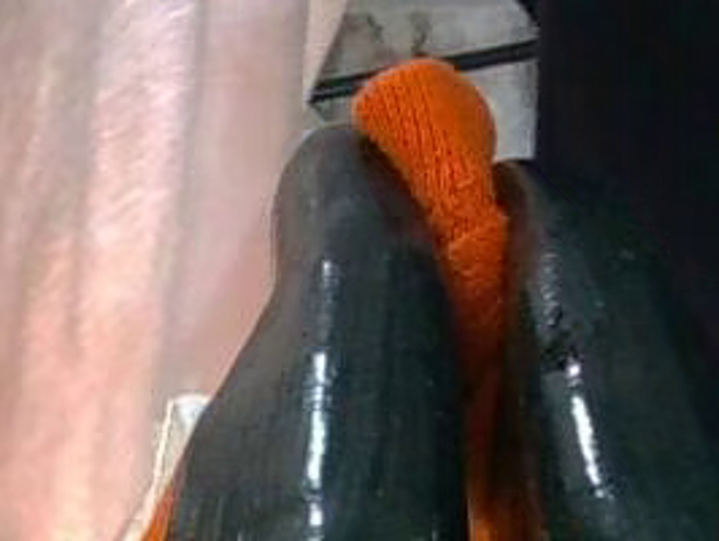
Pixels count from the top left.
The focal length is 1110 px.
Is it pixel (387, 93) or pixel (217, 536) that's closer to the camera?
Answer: pixel (217, 536)
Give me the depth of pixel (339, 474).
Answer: about 6.1 centimeters
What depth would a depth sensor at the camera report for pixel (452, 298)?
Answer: about 7.5 centimeters
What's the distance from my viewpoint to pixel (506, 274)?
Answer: about 7.6 centimeters
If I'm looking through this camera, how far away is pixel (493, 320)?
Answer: about 7.5 centimeters
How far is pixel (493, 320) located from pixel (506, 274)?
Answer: about 0.3 centimeters
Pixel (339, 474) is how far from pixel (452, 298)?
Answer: about 1.8 centimeters
